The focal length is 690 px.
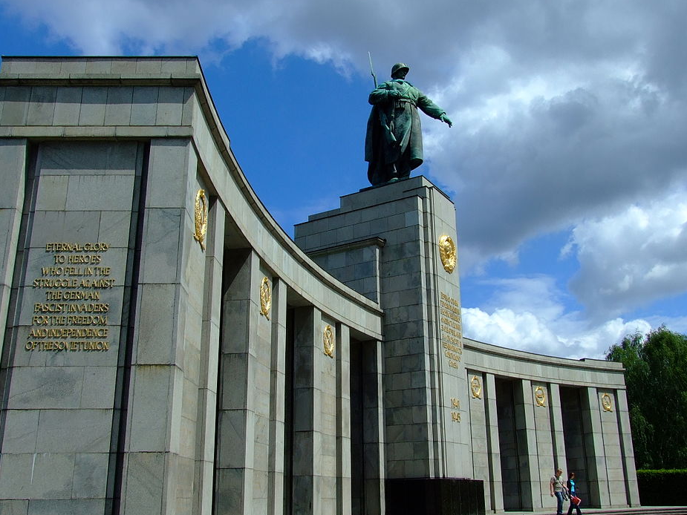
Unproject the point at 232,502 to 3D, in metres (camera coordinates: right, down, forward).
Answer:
(-2.52, 5.58, 15.76)

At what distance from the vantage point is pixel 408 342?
2455 centimetres

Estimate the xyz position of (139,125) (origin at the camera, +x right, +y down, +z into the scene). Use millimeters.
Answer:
(-4021, -2609, 13759)

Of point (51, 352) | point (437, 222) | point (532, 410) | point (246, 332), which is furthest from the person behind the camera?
point (532, 410)

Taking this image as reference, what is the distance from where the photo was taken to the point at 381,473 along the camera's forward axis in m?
23.4

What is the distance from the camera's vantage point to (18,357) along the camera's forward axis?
12465 mm

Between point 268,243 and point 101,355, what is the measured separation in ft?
22.6

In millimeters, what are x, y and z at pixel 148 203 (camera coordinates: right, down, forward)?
(-3704, -1019, 13230)

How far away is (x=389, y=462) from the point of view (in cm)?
2389

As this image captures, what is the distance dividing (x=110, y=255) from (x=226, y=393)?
5.09 metres

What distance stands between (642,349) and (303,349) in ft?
117

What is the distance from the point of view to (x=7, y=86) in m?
14.0

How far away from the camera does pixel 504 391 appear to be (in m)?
32.7

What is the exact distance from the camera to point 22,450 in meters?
12.0

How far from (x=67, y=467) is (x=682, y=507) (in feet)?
101

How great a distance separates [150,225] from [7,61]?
4629 millimetres

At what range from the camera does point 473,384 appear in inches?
1157

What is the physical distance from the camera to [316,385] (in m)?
20.8

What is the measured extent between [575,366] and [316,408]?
18438 millimetres

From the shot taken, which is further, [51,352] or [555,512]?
[555,512]

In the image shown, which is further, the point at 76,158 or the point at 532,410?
the point at 532,410

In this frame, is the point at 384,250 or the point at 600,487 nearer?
the point at 384,250

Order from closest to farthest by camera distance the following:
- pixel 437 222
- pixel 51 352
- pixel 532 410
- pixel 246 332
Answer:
pixel 51 352, pixel 246 332, pixel 437 222, pixel 532 410
